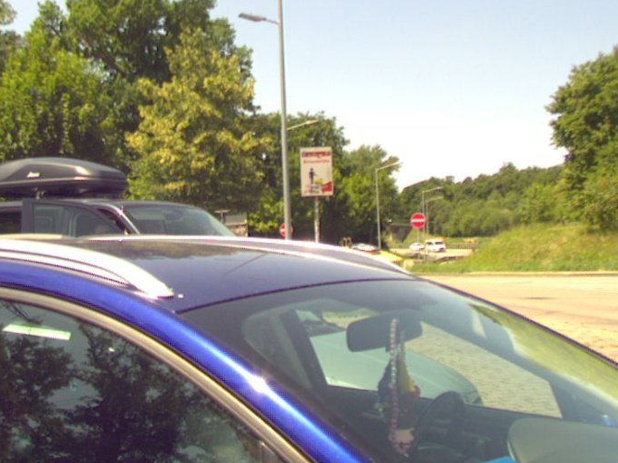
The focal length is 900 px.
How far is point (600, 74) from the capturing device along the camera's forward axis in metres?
51.4

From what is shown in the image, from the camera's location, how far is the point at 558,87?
5284 cm

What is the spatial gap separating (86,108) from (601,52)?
102ft

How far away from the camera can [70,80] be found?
34.5 m

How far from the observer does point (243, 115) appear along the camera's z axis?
24.7 m

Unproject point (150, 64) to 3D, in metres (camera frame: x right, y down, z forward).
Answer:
(-12.65, -12.90, 70.37)

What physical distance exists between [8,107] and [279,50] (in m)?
12.9

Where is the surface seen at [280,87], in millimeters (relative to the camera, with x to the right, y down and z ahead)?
(-962, -4215, 27425)

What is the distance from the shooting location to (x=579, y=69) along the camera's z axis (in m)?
55.4

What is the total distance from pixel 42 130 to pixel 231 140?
13115 millimetres

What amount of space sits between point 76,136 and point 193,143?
1182cm

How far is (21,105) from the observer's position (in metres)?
33.5

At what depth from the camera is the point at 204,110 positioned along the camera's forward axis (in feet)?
77.2

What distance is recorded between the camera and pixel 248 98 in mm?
24272

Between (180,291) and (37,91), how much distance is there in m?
33.0

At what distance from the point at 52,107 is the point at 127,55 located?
3718 cm

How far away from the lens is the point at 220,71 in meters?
24.7

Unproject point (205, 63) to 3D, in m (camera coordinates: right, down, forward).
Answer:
(-2.92, -4.53, 24.85)
